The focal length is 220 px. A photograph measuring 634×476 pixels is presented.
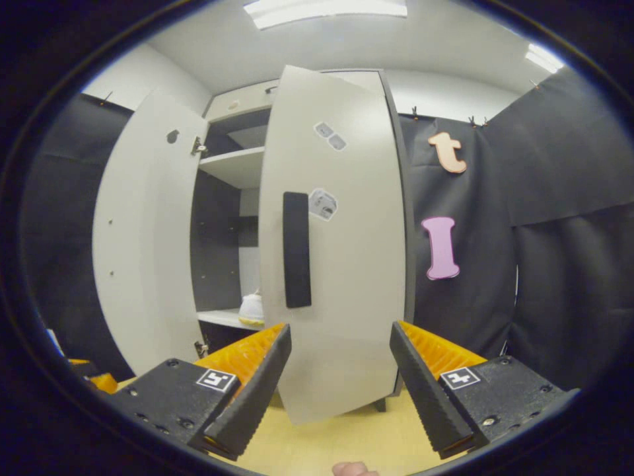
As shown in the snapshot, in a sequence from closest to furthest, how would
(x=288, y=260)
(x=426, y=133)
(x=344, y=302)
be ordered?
(x=288, y=260) → (x=344, y=302) → (x=426, y=133)

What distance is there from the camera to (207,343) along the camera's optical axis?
44.7cm

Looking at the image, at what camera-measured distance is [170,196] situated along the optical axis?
38.8cm

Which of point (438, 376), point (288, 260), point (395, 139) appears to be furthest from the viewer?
point (395, 139)

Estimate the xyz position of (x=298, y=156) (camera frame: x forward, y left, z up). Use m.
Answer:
(0.332, 0.034, 0.155)

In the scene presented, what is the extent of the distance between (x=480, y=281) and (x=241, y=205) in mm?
1102

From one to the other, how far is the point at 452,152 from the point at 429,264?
71.2 centimetres

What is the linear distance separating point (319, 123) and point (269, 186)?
172mm

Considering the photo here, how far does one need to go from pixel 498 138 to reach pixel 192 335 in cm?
164.1

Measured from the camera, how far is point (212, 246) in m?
0.56

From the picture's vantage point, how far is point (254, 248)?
69.4 centimetres

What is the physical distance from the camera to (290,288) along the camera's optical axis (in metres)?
0.29

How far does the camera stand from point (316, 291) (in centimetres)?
32.2

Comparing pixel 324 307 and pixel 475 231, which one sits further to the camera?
pixel 475 231

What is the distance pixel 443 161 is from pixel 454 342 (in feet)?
3.46

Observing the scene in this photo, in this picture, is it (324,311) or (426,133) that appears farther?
(426,133)

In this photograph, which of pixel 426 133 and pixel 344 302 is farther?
pixel 426 133

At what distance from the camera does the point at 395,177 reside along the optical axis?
0.37 meters

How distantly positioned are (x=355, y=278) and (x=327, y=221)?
0.12 meters

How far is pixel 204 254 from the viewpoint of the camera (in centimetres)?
51.9

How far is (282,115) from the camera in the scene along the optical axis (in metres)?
0.33

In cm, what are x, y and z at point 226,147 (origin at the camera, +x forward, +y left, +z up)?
(59.7, 30.7, 34.0)

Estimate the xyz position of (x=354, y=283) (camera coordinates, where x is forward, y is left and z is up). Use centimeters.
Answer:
(33.7, -6.1, -8.6)
